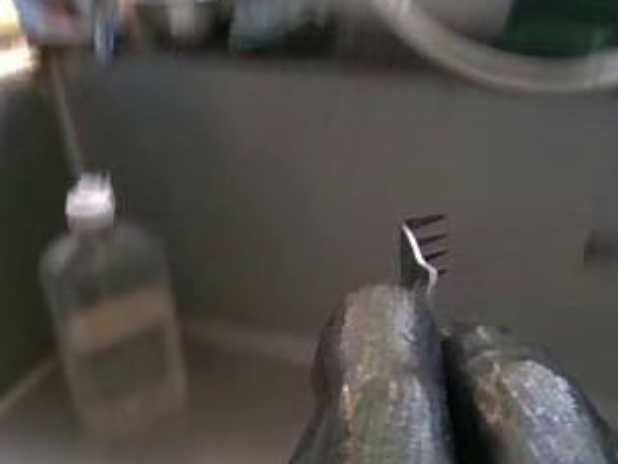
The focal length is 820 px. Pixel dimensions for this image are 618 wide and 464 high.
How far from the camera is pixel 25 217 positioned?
0.570 meters

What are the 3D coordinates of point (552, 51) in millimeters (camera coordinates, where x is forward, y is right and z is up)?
(452, 132, 97)

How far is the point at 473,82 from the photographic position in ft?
1.493

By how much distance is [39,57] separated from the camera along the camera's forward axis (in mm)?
579

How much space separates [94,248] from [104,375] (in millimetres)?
87

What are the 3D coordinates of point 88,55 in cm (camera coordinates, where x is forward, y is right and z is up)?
(57.3, -15.0, 11.9)

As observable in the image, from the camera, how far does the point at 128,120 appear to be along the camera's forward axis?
22.90 inches

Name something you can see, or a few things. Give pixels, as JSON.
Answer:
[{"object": "metal fork", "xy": [420, 250]}]

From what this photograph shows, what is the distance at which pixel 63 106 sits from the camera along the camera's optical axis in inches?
23.24

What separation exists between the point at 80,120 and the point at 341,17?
0.683 ft

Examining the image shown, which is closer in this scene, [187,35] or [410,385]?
[410,385]

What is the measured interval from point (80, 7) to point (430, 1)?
0.723 ft

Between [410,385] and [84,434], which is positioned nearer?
[410,385]

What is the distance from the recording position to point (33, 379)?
0.592 m

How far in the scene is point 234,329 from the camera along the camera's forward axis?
62.4 cm

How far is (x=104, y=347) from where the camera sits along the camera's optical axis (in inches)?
20.61

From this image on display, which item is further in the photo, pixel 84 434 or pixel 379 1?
pixel 84 434
